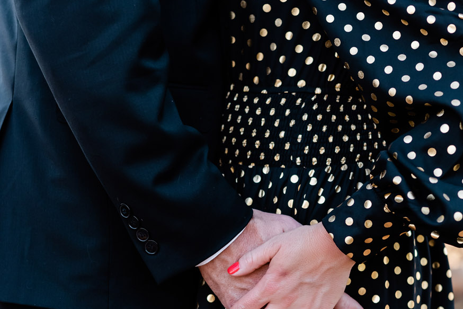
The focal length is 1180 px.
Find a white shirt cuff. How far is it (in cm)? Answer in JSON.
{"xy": [220, 250], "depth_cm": 130.5}
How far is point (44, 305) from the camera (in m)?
1.310
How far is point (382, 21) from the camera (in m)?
1.268
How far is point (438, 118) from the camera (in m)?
1.246
